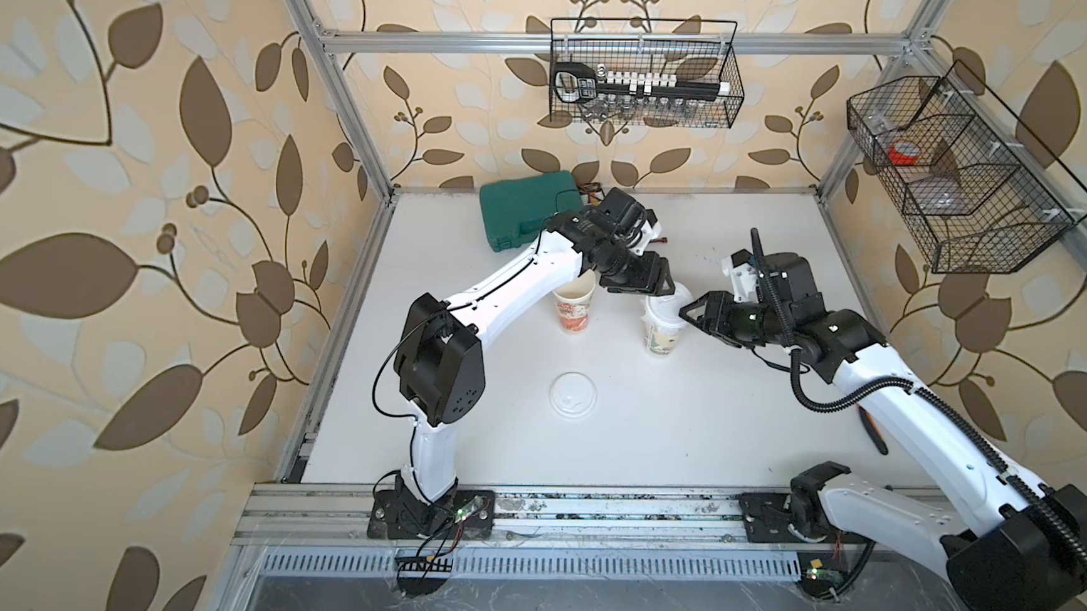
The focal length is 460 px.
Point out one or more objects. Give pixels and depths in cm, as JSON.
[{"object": "clear plastic lid", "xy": [573, 395], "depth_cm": 87.7}, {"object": "black handled scissors", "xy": [573, 81], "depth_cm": 86.2}, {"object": "red object in basket", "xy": [905, 153], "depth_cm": 82.7}]
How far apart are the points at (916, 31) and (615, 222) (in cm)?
75.9
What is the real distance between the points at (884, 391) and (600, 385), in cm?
51.6
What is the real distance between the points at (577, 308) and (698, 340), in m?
0.28
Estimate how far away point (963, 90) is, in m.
0.81
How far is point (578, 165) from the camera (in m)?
1.22
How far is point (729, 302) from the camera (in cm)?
69.6
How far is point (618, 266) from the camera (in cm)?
71.2
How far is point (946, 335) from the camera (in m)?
0.87
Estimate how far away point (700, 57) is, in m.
0.95
